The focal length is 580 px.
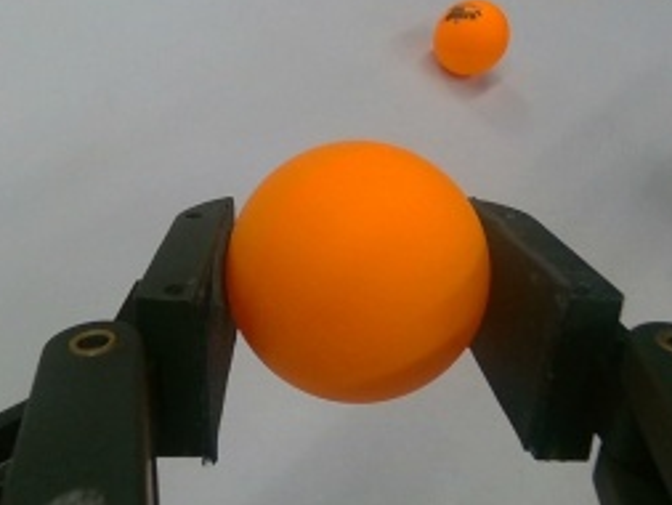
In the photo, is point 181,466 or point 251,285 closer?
point 251,285

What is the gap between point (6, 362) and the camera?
0.192 m

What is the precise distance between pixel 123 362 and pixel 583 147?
314 mm

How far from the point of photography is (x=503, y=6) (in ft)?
1.252

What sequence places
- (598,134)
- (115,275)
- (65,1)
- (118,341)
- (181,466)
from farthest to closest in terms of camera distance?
1. (598,134)
2. (65,1)
3. (115,275)
4. (181,466)
5. (118,341)

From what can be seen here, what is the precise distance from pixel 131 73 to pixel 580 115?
250mm

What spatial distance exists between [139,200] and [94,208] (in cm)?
1.9

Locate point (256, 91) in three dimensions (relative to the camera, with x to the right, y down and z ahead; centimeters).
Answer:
(-4.1, -8.1, 28.8)

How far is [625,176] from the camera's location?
0.324 meters

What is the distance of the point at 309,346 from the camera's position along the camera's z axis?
0.274 ft

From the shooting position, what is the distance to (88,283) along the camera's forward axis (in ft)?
0.703

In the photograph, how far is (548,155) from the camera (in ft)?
1.042

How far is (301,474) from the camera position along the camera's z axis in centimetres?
19.9

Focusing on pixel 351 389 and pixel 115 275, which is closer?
pixel 351 389

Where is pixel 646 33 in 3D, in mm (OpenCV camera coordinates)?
(210, -149, 404)

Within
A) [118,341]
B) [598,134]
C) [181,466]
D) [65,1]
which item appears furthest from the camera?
[598,134]

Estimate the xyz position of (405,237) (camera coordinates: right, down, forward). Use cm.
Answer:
(1.0, -0.2, 8.3)

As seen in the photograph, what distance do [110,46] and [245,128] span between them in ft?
0.272

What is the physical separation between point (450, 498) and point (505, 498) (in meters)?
0.022

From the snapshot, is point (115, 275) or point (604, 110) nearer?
point (115, 275)

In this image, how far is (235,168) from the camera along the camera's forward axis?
26.0cm

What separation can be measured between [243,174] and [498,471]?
160mm

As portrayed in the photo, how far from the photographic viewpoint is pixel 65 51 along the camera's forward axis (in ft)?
0.887
